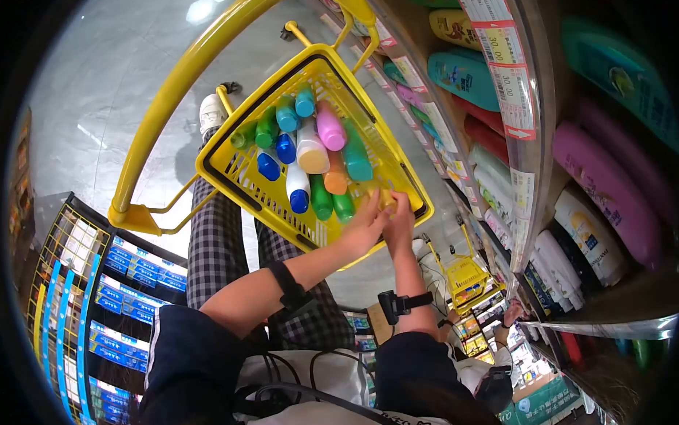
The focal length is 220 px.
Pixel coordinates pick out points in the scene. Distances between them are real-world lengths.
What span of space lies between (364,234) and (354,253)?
32 millimetres

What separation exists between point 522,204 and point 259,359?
1.655 feet

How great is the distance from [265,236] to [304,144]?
0.28m

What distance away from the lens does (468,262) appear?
142.5 cm

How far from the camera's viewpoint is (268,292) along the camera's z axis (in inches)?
10.10

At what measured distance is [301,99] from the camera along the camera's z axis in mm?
336

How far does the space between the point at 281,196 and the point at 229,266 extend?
0.19m

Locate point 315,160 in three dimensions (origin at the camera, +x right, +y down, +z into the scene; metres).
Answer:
(-0.040, -0.084, 0.354)

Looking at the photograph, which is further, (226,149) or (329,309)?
(329,309)

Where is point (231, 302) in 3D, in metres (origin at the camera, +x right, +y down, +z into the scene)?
(-0.131, 0.107, 0.232)

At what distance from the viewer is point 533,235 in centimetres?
34.1

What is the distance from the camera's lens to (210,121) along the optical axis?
24.29 inches

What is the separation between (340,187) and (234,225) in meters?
0.26

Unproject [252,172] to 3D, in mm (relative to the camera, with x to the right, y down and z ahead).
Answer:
(-179, -82, 432)

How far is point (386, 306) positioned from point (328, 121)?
1.178 ft

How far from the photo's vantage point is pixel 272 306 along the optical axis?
0.841 ft

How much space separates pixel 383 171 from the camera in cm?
61.2

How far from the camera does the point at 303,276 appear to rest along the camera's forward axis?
0.29 metres

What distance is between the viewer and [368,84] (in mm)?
727
